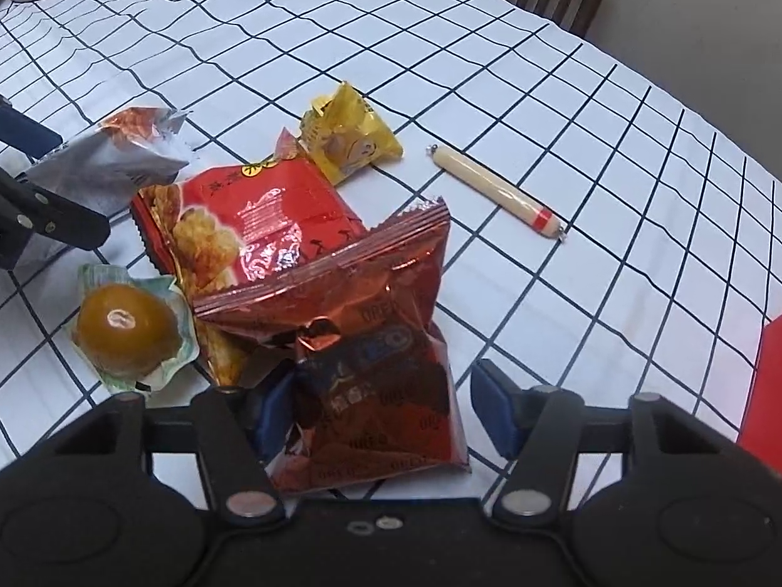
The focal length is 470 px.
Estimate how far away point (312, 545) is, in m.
0.050
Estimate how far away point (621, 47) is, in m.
0.927
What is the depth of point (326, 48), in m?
0.324
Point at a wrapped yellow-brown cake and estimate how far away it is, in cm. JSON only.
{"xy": [129, 329], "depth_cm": 15.8}
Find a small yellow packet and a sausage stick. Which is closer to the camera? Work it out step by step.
Small yellow packet: pixel (348, 137), depth ≈ 23.0 cm
Sausage stick: pixel (494, 191), depth ≈ 25.6 cm
Comparison: 23.0 < 25.6
Answer: small yellow packet
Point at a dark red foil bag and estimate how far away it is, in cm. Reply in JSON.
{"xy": [362, 335], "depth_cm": 12.1}
